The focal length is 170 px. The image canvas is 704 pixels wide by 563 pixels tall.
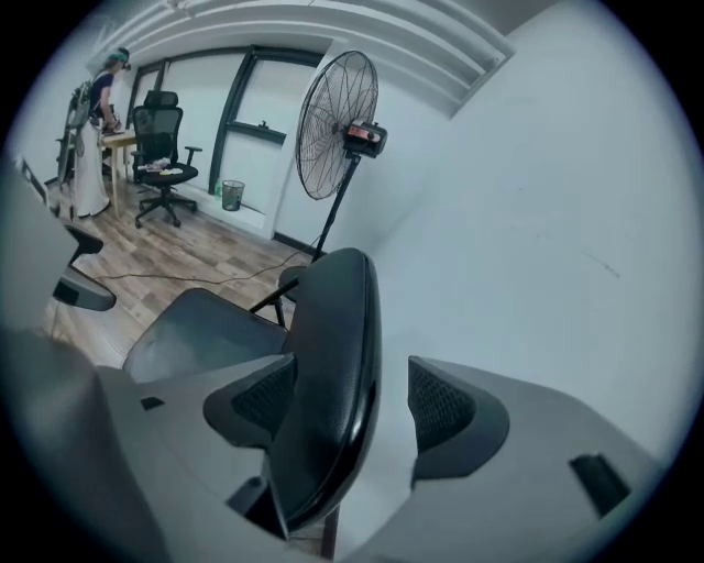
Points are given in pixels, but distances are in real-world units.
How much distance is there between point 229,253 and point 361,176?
48.33 inches

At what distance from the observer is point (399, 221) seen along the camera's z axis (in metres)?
1.131

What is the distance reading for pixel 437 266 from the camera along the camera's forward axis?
54.3 cm

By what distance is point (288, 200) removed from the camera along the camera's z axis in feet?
4.389

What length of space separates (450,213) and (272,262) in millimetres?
1305

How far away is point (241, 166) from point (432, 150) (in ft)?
6.052

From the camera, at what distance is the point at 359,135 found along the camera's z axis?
649mm

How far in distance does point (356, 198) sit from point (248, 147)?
51.00 inches

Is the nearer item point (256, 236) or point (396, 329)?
point (396, 329)

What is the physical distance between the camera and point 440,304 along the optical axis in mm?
457

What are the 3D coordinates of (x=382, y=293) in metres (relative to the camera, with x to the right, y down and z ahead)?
(0.173, 0.083, 0.916)

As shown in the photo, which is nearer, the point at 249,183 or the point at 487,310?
the point at 487,310

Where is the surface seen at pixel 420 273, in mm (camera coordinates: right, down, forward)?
(276, -20, 632)

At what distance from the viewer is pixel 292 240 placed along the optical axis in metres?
1.551

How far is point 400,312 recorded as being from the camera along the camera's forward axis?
0.652 m

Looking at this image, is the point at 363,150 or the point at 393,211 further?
the point at 393,211

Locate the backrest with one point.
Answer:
[330, 374]

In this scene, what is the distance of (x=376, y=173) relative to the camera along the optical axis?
45.67 inches
